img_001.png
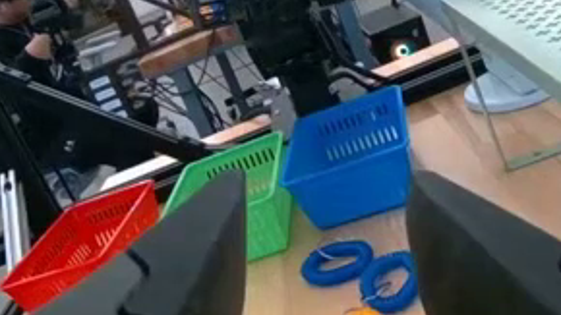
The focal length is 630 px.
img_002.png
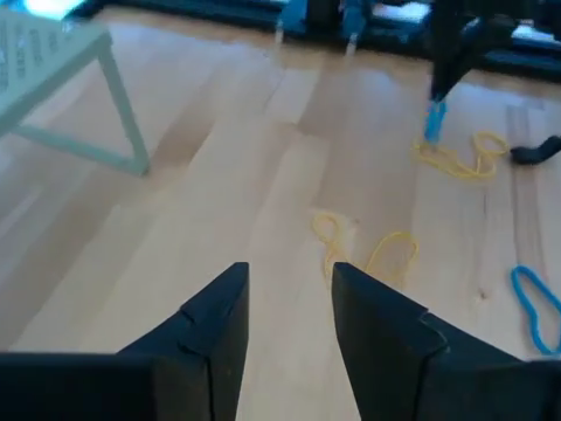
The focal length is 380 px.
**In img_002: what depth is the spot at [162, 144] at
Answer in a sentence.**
Relative to the camera, the spot at [162, 144] sits at a depth of 42.2cm.

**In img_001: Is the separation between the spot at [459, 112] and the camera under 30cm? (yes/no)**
No.

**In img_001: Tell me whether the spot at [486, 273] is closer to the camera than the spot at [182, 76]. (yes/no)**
Yes.

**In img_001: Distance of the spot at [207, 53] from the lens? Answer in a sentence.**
In camera coordinates, the spot at [207, 53] has a depth of 191.5cm.

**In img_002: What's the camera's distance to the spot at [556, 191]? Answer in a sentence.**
The range from the camera to the spot at [556, 191] is 40.8cm.

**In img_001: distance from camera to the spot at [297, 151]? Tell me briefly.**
From the lens, the spot at [297, 151] is about 60.4cm away.

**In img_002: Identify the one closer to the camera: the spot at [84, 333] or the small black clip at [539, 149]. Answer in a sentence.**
From the camera's viewpoint, the closer of the spot at [84, 333] and the small black clip at [539, 149] is the spot at [84, 333].

